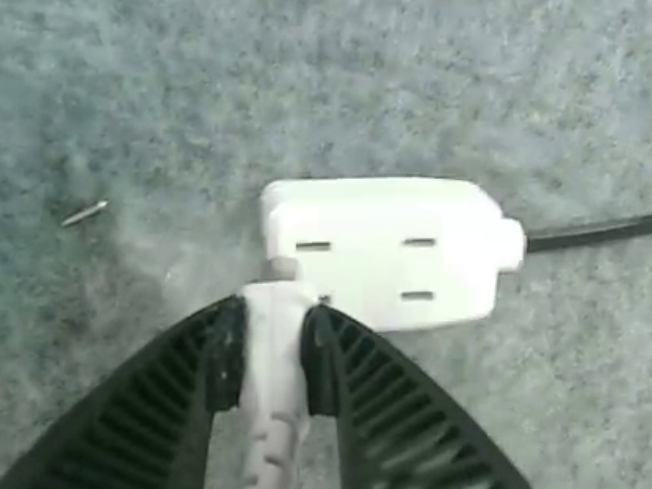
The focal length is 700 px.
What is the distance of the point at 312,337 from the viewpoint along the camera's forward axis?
0.126m

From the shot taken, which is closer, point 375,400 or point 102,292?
point 375,400

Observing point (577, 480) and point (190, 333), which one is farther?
point (577, 480)

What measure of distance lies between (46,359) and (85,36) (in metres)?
0.068

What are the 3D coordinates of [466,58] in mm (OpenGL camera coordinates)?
(33, 43, -163)

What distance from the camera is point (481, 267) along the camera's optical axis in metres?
0.154

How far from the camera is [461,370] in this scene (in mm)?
182

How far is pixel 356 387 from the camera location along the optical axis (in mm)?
110

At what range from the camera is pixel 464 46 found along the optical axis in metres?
0.162

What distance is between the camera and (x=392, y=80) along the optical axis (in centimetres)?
15.9

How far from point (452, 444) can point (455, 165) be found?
8.7cm

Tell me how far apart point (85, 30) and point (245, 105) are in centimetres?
3.5

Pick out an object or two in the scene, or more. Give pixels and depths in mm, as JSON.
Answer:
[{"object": "white two-prong plug", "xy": [273, 389], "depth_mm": 127}, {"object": "white outlet socket block", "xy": [391, 246], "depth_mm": 149}]

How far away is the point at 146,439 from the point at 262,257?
6.8 centimetres

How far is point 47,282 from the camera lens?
5.85 inches

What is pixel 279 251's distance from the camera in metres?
0.143

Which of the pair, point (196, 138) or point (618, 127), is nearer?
point (196, 138)

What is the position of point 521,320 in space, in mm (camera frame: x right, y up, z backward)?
(50, -20, -184)
